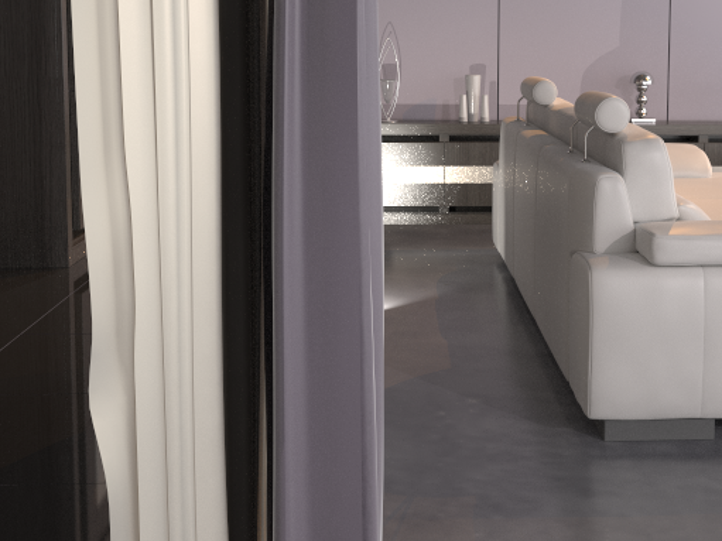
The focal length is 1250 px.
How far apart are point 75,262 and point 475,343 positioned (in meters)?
1.31

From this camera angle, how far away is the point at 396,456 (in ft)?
10.1

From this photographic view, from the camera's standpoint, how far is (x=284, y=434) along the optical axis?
1.52 m

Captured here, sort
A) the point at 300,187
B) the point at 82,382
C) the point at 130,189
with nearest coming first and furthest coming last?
the point at 130,189 → the point at 300,187 → the point at 82,382

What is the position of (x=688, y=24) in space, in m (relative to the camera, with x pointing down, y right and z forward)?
(-1.42, 1.90, 7.05)

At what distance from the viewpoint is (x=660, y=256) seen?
3.04 m

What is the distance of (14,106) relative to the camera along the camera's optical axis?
388cm

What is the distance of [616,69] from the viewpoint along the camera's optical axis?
280 inches

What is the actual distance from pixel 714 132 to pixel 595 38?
35.2 inches

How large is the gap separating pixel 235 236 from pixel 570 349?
6.08ft

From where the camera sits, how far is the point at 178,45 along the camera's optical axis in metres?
1.23

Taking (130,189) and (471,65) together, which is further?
(471,65)

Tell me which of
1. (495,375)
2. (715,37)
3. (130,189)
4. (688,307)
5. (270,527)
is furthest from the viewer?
(715,37)

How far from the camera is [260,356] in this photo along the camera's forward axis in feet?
6.83

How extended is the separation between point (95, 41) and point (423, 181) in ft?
19.1

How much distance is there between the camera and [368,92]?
1.65 meters

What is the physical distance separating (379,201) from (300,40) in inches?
11.6

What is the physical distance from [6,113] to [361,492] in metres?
2.65

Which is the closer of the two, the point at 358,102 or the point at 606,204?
the point at 358,102

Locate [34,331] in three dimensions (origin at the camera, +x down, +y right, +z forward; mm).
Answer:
(141, -776, 3125)

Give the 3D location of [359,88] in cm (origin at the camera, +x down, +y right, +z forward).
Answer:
(-23, 0, 157)

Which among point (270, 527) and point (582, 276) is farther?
point (582, 276)

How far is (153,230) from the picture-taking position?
1145mm
